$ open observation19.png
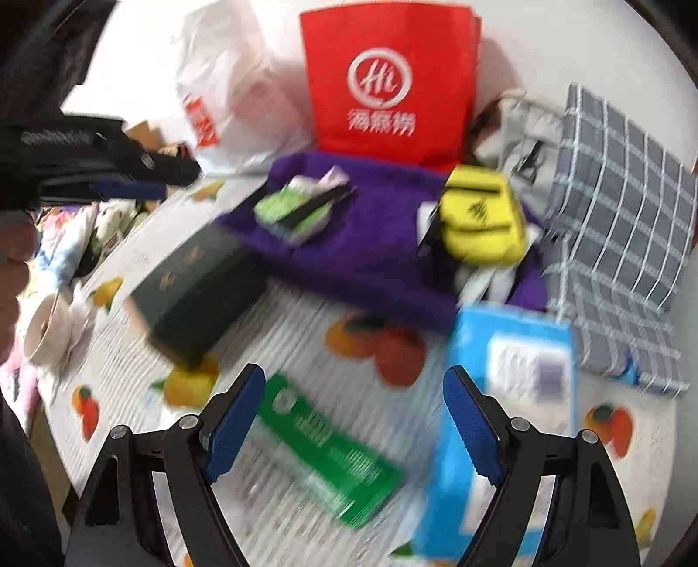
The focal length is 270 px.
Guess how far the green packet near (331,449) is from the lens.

167 millimetres

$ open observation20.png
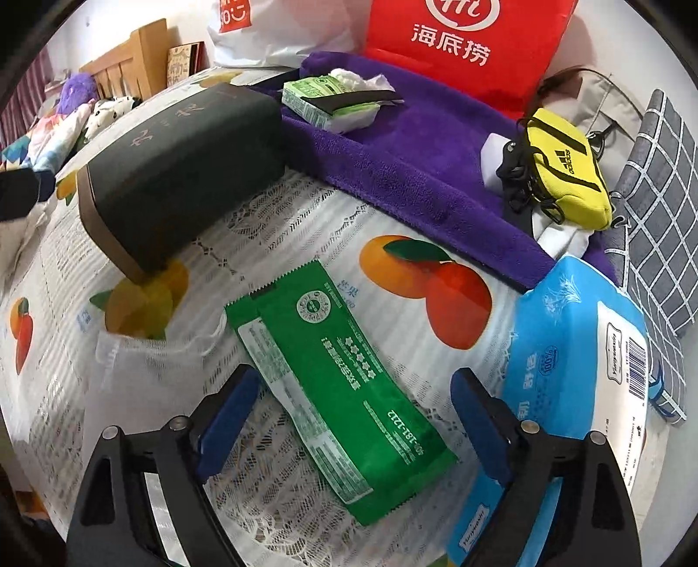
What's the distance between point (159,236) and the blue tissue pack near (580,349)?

205 millimetres

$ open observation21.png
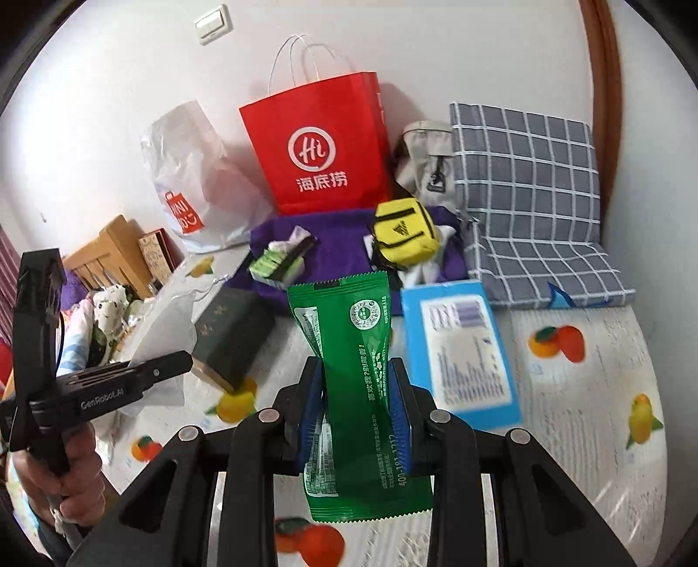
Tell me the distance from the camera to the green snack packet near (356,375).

120 millimetres

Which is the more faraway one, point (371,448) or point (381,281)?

point (381,281)

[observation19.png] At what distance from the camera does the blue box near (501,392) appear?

128 millimetres

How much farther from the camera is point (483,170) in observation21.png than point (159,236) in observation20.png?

208 millimetres

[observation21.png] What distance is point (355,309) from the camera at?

136 millimetres

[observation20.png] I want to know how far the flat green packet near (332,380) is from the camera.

118 millimetres

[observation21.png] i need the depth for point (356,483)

94 millimetres

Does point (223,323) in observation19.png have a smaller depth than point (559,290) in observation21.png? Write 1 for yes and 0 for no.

1

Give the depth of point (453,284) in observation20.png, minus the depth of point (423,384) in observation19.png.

-44 millimetres

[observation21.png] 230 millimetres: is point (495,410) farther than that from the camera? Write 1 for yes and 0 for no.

0

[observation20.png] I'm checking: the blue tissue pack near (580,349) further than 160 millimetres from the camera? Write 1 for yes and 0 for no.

0

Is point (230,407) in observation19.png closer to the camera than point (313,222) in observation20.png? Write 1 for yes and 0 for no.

1

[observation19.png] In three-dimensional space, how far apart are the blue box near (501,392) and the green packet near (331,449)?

119 millimetres

